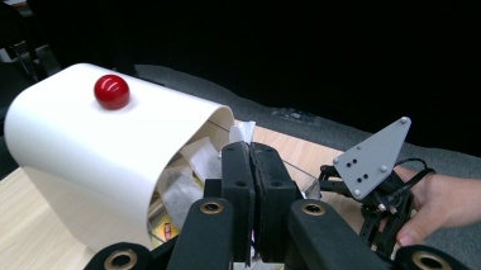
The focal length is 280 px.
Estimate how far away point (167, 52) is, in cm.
172.3
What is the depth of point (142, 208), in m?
0.17
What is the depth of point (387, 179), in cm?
28.3
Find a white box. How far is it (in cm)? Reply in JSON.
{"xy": [94, 165], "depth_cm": 19.2}
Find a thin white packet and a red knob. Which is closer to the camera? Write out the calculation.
Thin white packet: at (242, 132), depth ≈ 14.2 cm
Red knob: at (112, 91), depth ≈ 20.1 cm
Compare the depths: 14.2 < 20.1
Answer: thin white packet
